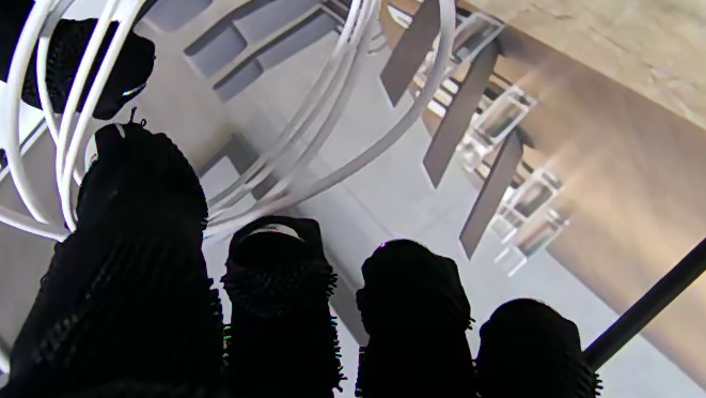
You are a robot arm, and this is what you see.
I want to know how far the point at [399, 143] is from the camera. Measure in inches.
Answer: 23.9 inches
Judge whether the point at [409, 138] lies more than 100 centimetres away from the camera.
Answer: No
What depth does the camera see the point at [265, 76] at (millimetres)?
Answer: 801 millimetres
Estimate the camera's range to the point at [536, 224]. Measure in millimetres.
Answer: 512 millimetres
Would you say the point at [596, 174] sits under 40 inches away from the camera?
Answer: Yes
